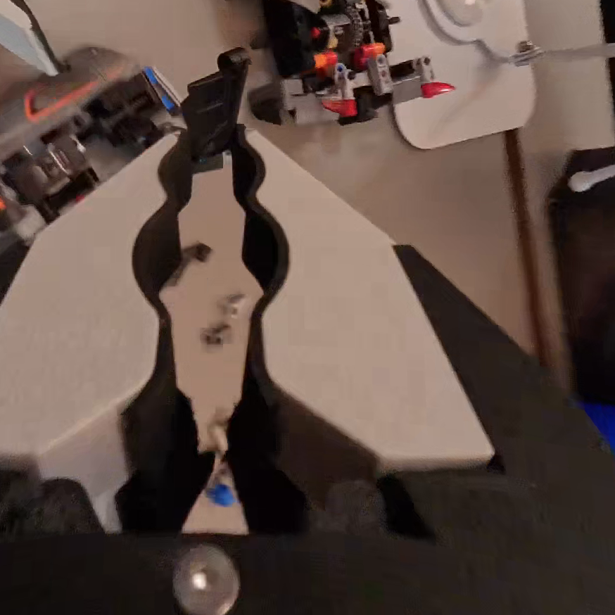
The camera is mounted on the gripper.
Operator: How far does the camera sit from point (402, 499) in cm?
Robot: Point (402, 499) is at a depth of 6.9 centimeters.
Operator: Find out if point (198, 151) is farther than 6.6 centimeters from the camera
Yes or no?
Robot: Yes
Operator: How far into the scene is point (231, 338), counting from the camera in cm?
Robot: The depth at point (231, 338) is 32.1 centimeters.
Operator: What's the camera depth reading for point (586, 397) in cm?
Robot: In camera coordinates, point (586, 397) has a depth of 56.0 centimeters.
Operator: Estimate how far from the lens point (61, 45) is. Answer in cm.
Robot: The estimated depth of point (61, 45) from the camera is 23.2 centimeters.
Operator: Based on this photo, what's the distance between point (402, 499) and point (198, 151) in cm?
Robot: Straight-line distance, point (402, 499) to point (198, 151): 9.7 centimeters.
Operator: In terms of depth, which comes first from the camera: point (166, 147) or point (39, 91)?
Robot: Of point (166, 147) and point (39, 91), the one in front from the camera's view is point (166, 147).
